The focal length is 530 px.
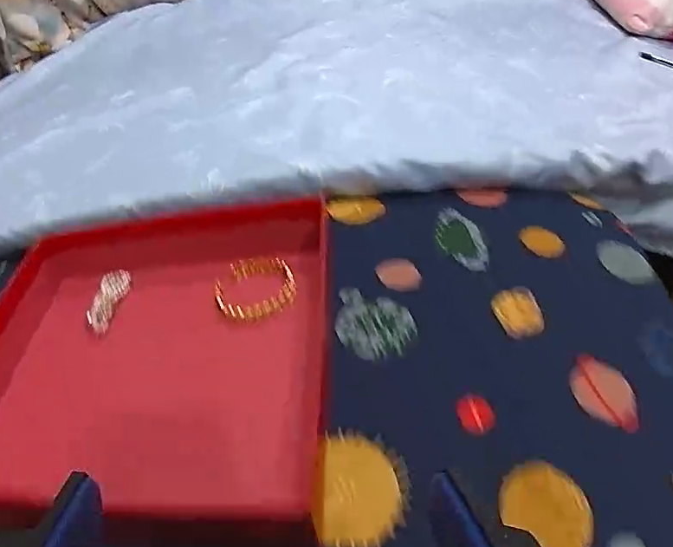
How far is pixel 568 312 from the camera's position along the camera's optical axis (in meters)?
0.345

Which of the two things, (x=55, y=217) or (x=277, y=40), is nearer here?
(x=55, y=217)

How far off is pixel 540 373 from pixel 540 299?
66 millimetres

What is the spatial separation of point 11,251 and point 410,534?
44.6 cm

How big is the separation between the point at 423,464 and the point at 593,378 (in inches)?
4.87

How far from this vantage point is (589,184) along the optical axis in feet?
1.496

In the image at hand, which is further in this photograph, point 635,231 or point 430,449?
point 635,231

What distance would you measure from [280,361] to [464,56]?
1.709ft

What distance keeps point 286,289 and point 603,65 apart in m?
0.579

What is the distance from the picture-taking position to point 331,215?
0.447 m

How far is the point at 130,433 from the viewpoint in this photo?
29.7 cm

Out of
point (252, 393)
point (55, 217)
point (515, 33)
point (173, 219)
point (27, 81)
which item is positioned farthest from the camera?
point (27, 81)

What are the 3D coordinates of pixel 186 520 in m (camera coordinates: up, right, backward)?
(-0.106, -0.063, -0.208)

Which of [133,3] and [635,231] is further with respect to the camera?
[133,3]

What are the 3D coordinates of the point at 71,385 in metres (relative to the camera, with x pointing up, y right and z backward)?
(-0.074, -0.182, -0.332)

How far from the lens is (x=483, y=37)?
73.0 centimetres

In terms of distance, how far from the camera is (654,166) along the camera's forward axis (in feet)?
1.473

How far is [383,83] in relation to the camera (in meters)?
0.592

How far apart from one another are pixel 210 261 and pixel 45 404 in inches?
6.56

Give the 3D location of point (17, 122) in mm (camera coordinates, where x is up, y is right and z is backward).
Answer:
(241, -460, -676)

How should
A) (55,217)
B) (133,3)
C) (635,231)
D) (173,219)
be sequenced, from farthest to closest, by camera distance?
1. (133,3)
2. (635,231)
3. (55,217)
4. (173,219)

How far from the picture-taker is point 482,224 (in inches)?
16.79

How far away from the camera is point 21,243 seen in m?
0.451
